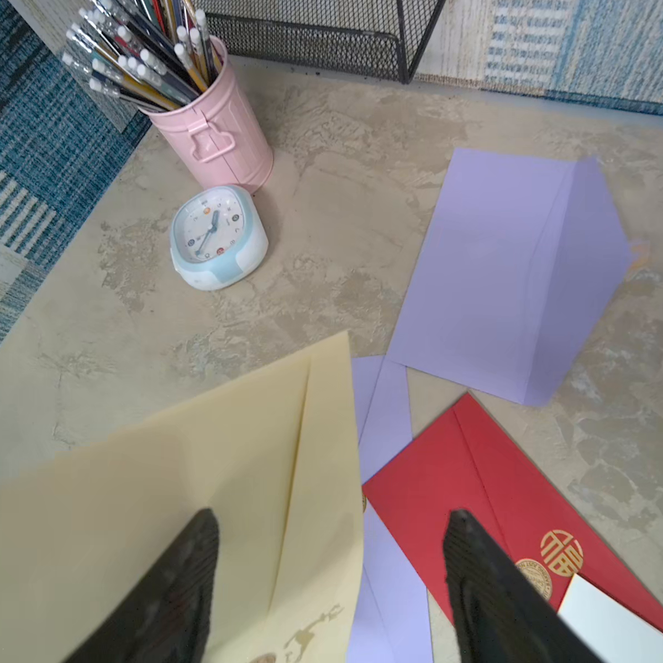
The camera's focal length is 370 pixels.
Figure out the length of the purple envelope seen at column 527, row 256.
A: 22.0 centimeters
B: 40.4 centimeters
A
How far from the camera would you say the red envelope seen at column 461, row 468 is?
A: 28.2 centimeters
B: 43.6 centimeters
A
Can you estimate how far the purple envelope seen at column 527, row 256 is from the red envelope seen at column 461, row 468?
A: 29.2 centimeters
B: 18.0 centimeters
B
